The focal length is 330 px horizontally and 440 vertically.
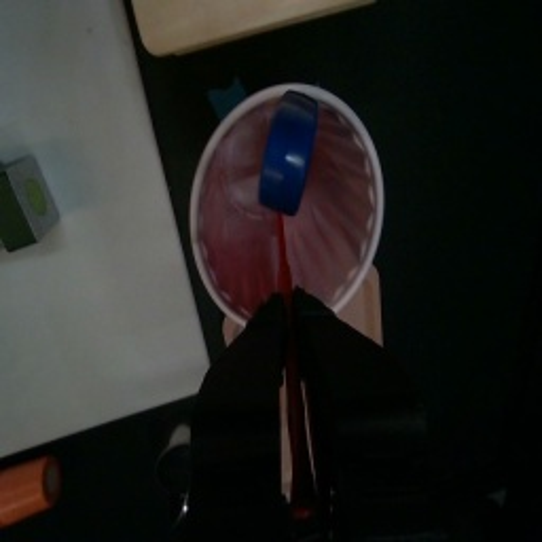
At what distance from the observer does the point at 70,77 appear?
22.8 centimetres

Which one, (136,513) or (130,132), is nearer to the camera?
(130,132)

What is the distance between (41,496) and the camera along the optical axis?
310mm

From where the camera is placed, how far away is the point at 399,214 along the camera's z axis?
0.31 meters

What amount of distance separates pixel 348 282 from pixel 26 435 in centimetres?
33.4

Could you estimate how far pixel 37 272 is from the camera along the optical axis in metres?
0.27

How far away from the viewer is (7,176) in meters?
0.21

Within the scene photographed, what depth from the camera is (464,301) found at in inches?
14.40

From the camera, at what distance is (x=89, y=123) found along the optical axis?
0.24 metres

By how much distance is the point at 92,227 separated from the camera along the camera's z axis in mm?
266

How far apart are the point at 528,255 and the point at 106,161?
425 mm

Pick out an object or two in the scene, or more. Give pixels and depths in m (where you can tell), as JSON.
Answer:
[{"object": "cup", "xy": [335, 217]}, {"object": "board", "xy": [75, 255], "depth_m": 0.271}, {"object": "blue knife", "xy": [288, 153]}, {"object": "red knife", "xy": [288, 286]}]

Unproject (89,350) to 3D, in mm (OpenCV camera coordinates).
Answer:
(-168, 54, 302)

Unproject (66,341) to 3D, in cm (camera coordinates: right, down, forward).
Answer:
(-18.6, 4.7, 29.5)

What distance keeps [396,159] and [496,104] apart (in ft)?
0.32

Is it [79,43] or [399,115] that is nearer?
[79,43]

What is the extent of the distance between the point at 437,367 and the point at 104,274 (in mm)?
367

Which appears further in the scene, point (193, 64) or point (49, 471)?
point (49, 471)
